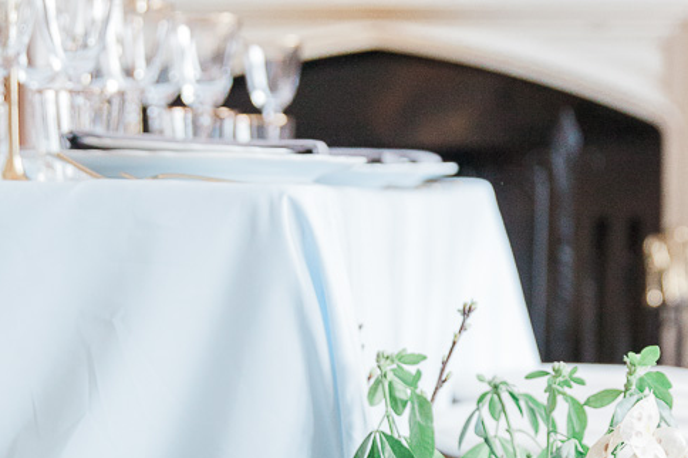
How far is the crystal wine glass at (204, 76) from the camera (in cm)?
188.2
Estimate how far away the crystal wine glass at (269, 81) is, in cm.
204.9
